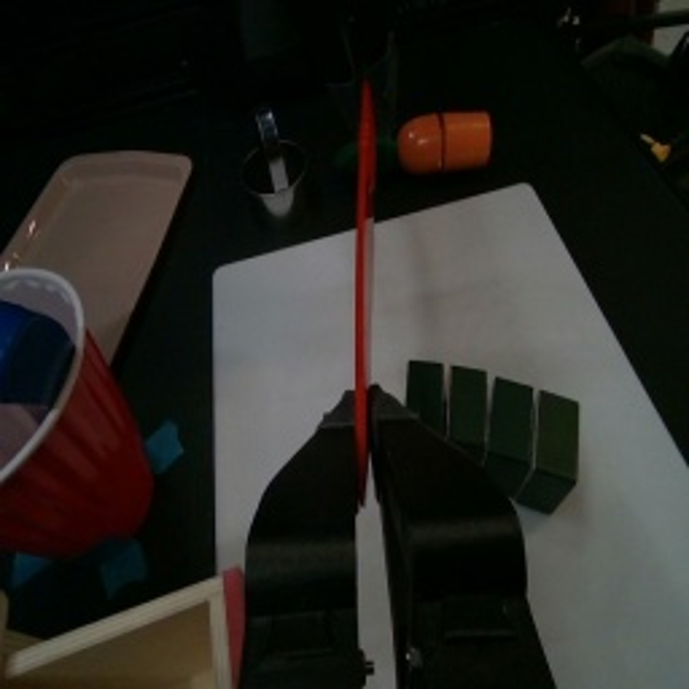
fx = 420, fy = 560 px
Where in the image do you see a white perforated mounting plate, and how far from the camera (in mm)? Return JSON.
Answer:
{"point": null, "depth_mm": null}
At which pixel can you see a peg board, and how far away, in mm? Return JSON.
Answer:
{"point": null, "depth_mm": null}
depth from camera for the point at (251,324)
Use mm. Return JSON.
Answer:
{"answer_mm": 328}
quick q: the point at (141,370) under 200 millimetres from the cam? Return JSON.
Answer:
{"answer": false}
Does this frame include the white board? Return JSON.
Answer:
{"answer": true}
